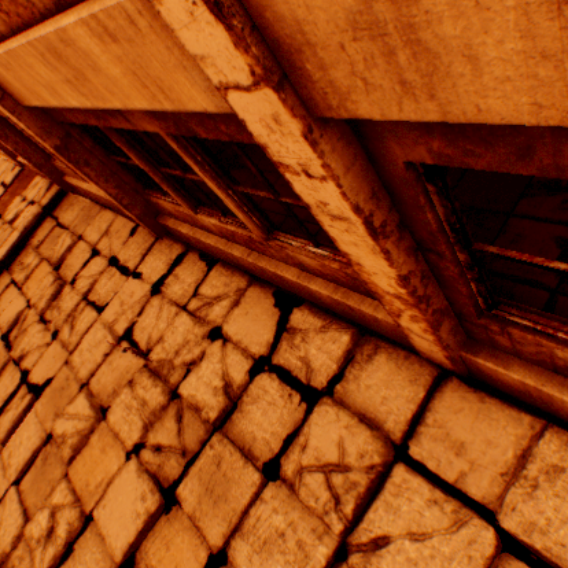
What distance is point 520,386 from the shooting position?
3.35 meters

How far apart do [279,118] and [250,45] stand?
0.35m

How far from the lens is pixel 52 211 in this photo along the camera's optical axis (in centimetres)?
1040

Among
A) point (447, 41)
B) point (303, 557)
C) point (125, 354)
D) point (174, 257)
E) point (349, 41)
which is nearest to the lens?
point (447, 41)

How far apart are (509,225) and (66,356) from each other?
6415 millimetres

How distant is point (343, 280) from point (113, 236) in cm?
551

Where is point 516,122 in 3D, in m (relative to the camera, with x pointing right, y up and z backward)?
(0.62, 0.44, -1.26)

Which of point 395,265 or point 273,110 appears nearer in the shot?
point 273,110

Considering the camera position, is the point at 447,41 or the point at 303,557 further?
the point at 303,557

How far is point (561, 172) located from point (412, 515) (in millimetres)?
2807

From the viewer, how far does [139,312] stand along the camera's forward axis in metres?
6.41

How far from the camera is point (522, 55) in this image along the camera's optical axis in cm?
108

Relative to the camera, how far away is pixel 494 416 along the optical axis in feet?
11.6

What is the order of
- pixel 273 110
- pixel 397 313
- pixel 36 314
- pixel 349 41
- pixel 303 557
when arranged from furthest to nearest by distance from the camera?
1. pixel 36 314
2. pixel 303 557
3. pixel 397 313
4. pixel 273 110
5. pixel 349 41

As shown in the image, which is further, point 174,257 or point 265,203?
point 174,257

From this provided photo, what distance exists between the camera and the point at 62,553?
4839 mm

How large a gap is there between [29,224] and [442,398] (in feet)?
33.5

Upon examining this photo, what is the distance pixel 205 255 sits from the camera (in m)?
6.35

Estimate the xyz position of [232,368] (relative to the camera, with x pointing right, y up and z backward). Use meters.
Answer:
(-0.61, -0.95, -4.97)

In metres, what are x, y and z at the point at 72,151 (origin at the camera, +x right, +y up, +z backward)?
(-2.92, 1.82, -5.66)

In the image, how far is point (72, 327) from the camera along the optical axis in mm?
7144

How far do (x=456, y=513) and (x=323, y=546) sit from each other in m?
1.05

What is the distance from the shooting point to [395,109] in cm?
147
